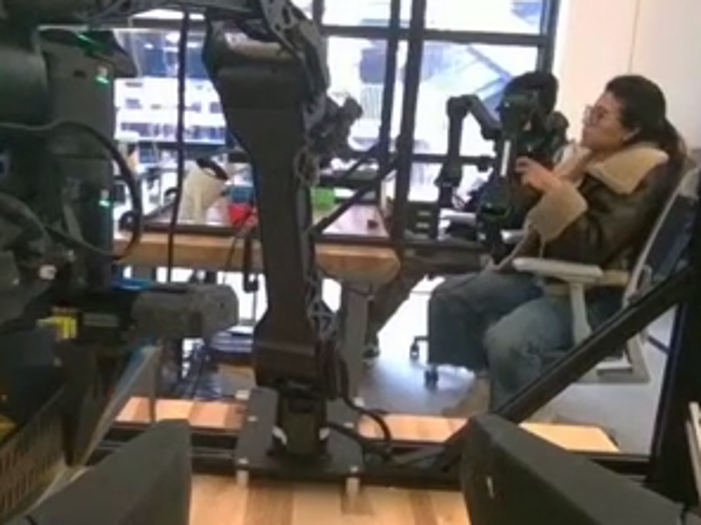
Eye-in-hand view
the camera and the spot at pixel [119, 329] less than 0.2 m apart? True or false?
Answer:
False.
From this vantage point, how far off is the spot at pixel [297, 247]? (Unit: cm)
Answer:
66.2
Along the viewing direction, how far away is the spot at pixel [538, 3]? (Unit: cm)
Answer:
427.1
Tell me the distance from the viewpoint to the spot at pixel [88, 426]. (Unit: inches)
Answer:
15.4
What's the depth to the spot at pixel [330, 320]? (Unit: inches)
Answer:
28.6
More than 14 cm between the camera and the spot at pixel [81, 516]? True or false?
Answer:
False.
